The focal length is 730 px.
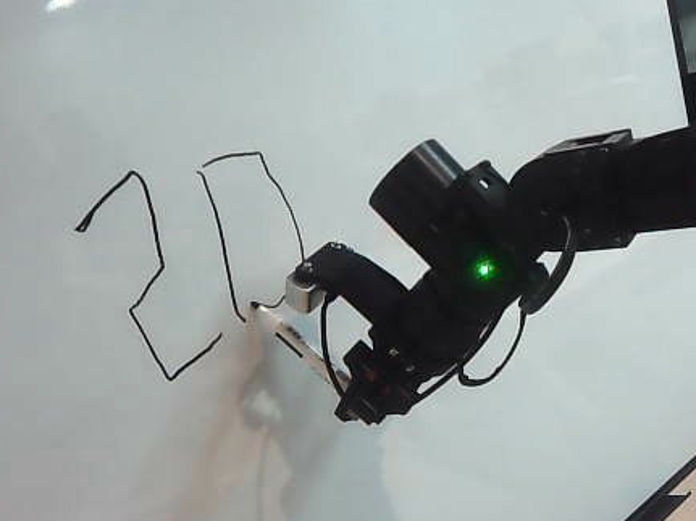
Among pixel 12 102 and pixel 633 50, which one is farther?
pixel 633 50

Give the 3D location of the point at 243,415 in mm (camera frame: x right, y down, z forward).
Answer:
(-82, 121, 576)

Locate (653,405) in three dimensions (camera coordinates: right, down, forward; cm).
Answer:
(37.5, 17.8, 86.7)

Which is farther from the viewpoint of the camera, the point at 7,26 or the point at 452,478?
the point at 452,478

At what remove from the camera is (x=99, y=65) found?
52.2 cm

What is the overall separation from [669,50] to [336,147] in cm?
49.7

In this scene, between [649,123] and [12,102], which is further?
[649,123]

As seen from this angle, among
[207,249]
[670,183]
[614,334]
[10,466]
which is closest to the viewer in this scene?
[670,183]

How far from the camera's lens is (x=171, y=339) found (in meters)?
0.546

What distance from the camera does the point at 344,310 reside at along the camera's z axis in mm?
623

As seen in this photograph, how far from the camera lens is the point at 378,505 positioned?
644 mm

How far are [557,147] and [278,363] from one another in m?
0.280

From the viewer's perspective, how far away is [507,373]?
73.1cm

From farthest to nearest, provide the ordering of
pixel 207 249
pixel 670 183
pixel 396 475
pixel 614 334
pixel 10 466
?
pixel 614 334
pixel 396 475
pixel 207 249
pixel 10 466
pixel 670 183

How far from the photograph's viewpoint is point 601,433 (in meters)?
0.814

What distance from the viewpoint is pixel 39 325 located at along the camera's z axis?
1.642 ft

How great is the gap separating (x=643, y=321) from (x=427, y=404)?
34.0 centimetres

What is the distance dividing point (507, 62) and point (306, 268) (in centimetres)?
35.1

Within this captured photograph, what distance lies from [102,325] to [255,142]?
17.8 cm

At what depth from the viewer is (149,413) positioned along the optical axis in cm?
53.7

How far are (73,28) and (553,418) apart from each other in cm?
57.4

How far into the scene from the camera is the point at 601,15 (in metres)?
0.806

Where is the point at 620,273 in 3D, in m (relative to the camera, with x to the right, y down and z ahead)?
(0.317, 0.014, 0.830)
